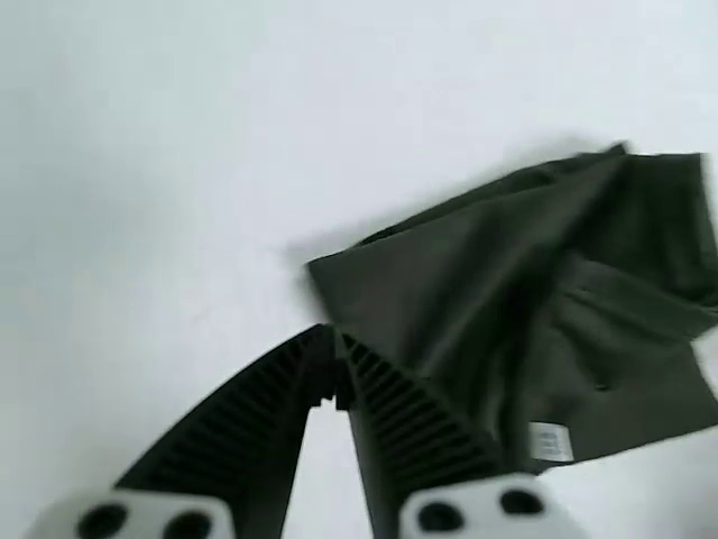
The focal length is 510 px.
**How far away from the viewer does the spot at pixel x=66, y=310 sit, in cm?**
The spot at pixel x=66, y=310 lies at roughly 28.2 cm from the camera.

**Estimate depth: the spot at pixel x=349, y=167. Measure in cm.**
From the viewpoint of this photo, the spot at pixel x=349, y=167 is 26.5 cm away.

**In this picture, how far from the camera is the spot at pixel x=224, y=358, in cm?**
The range from the camera to the spot at pixel x=224, y=358 is 27.6 cm.

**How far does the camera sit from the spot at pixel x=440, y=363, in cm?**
Measured from the camera, the spot at pixel x=440, y=363 is 25.7 cm away.

